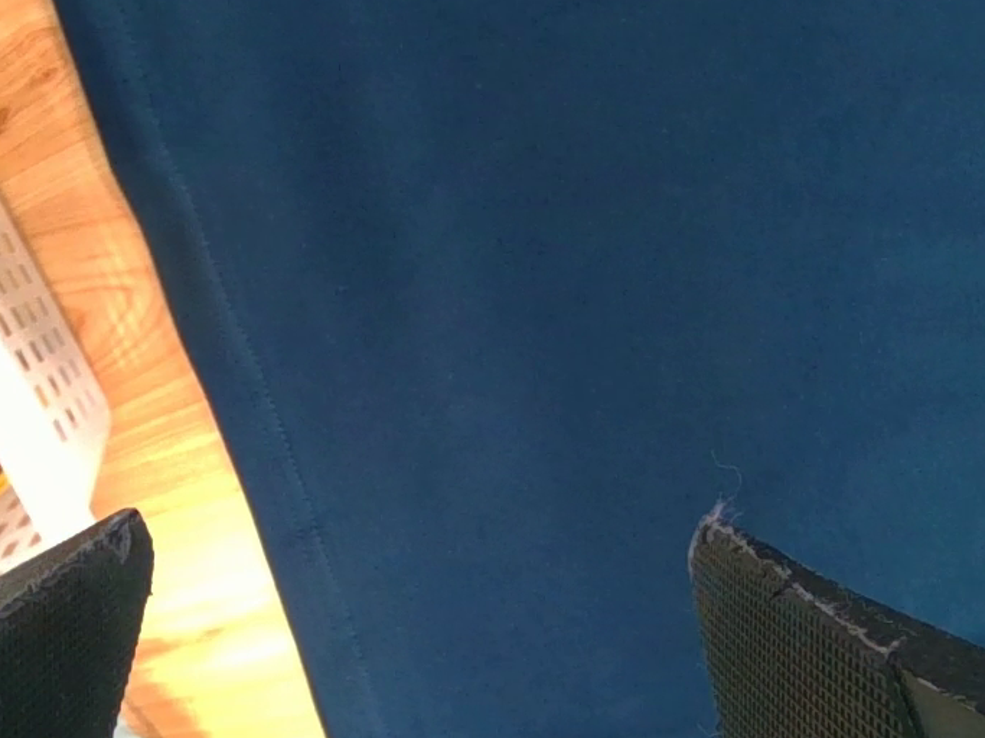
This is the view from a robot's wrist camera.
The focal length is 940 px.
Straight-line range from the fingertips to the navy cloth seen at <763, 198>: 181 millimetres.
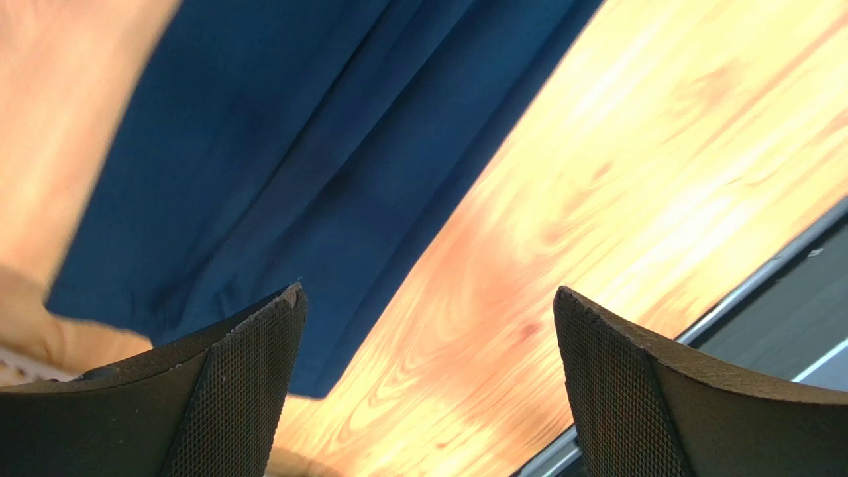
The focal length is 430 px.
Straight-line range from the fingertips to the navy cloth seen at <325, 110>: 132 millimetres.
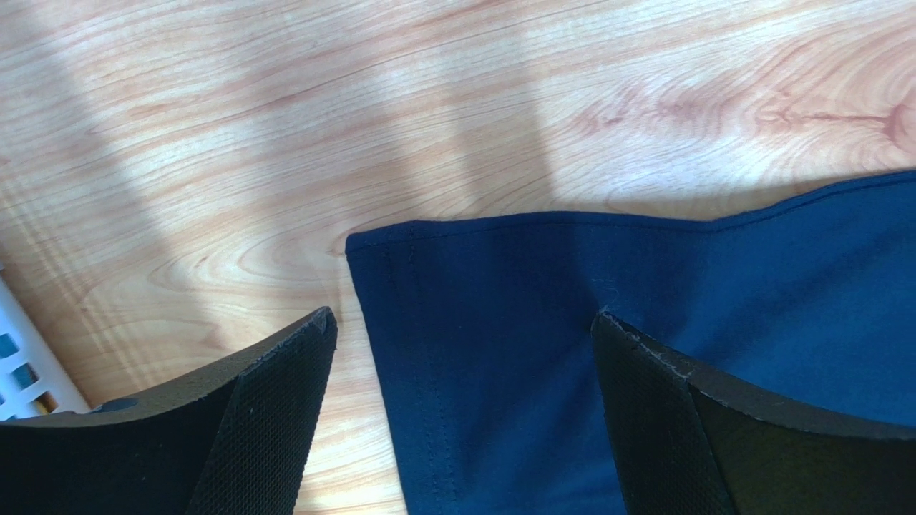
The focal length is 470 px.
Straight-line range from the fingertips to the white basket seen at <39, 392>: 132 millimetres.
